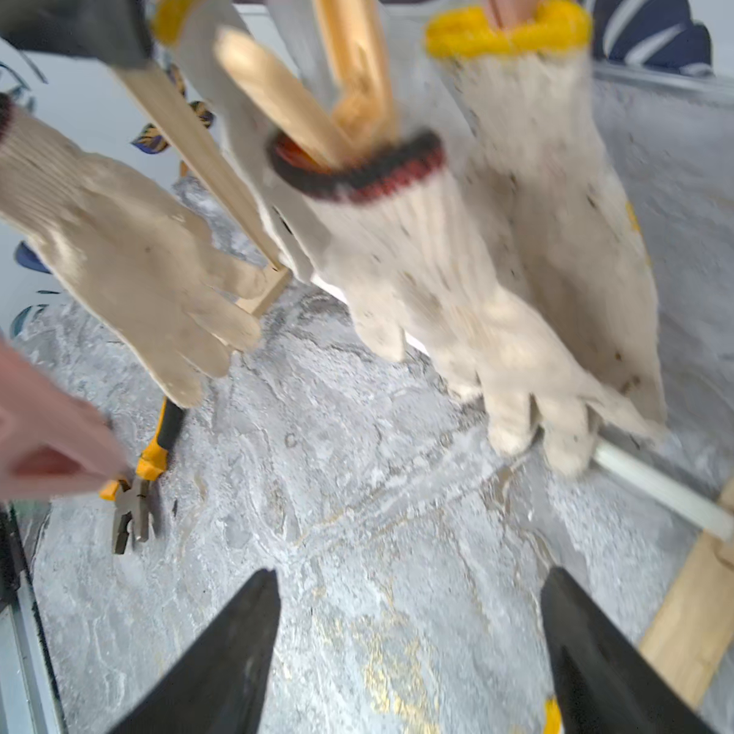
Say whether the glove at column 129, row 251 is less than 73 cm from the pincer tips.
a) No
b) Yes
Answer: b)
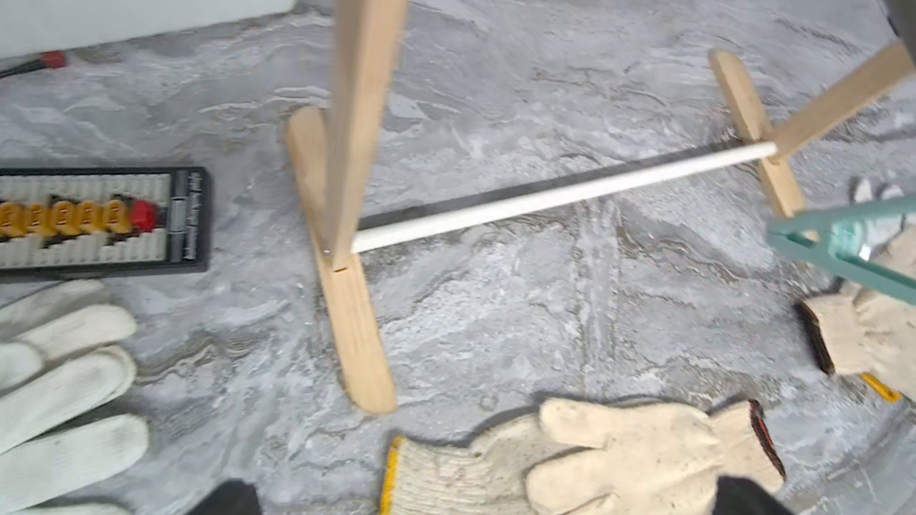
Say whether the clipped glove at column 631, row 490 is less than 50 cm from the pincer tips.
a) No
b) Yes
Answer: b)
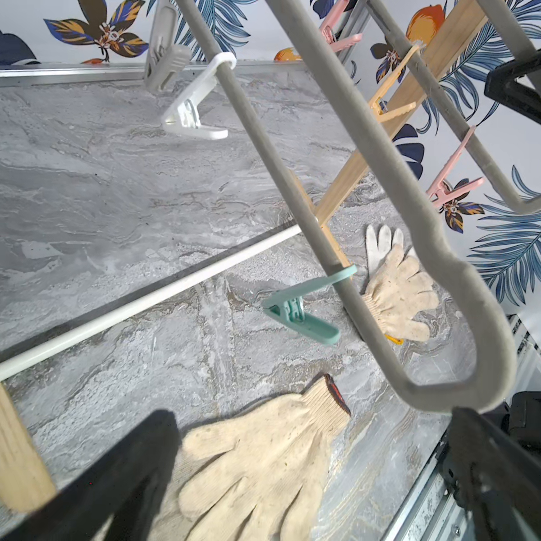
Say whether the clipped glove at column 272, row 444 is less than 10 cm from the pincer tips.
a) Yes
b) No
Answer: b)
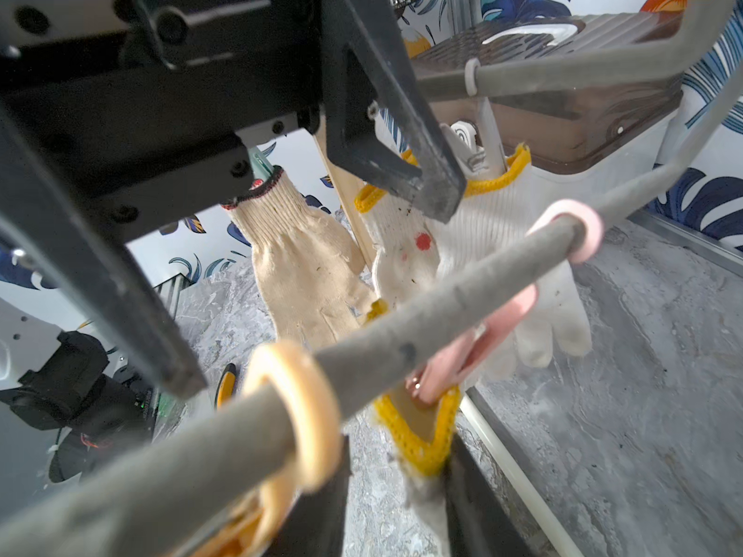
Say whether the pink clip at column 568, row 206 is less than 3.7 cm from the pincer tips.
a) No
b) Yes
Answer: a)
